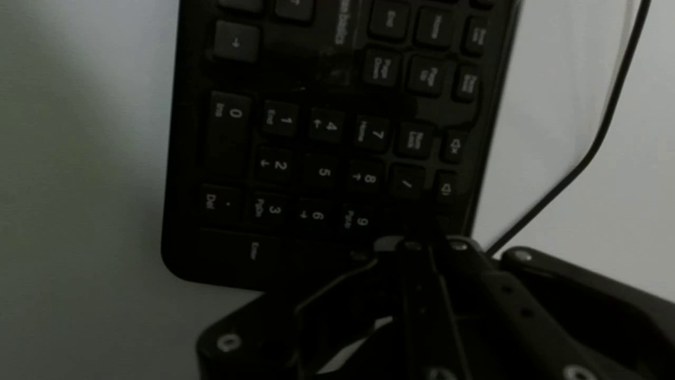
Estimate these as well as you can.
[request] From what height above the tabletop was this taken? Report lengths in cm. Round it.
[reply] 18 centimetres
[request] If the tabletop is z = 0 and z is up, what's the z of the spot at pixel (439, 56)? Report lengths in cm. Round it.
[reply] 2 centimetres
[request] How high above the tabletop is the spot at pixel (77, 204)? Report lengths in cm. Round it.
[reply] 0 centimetres
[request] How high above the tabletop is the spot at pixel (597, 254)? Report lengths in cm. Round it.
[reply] 0 centimetres
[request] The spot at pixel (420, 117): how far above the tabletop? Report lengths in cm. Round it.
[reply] 2 centimetres
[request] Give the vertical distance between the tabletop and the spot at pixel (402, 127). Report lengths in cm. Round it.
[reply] 2 centimetres
